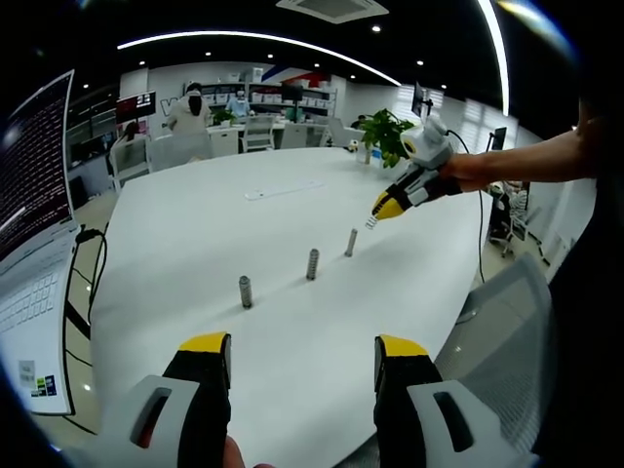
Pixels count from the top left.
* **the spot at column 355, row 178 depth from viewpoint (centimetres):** 83.4
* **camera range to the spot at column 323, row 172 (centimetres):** 86.0
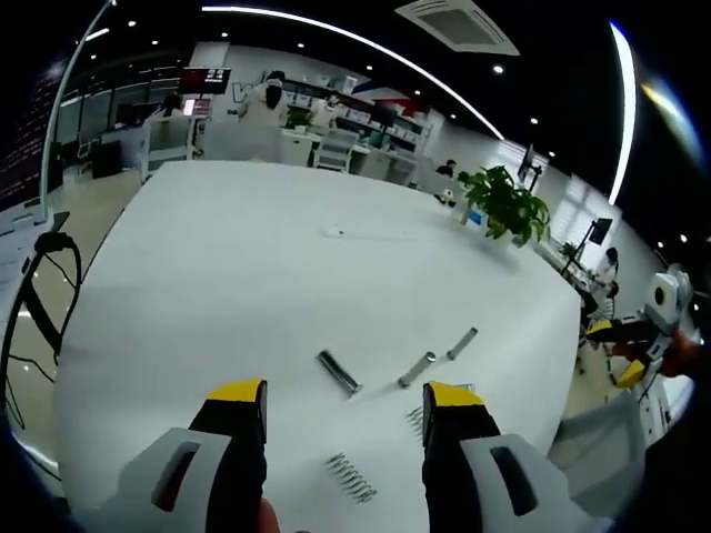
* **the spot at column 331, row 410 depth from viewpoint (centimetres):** 20.1
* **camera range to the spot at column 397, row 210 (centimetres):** 80.9
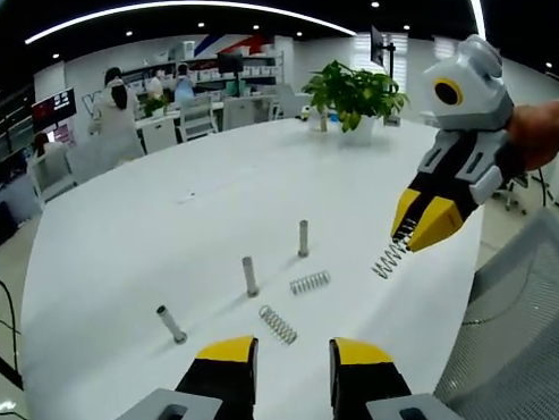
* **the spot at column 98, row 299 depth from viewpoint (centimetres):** 27.8
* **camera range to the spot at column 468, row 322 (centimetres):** 22.1
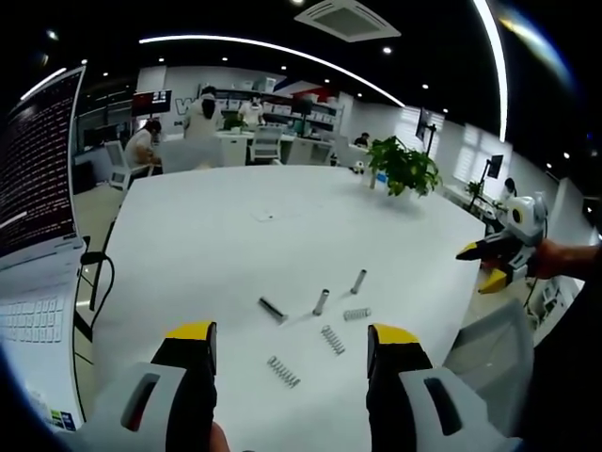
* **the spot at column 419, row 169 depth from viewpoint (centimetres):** 72.8
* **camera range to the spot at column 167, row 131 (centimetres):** 396.1
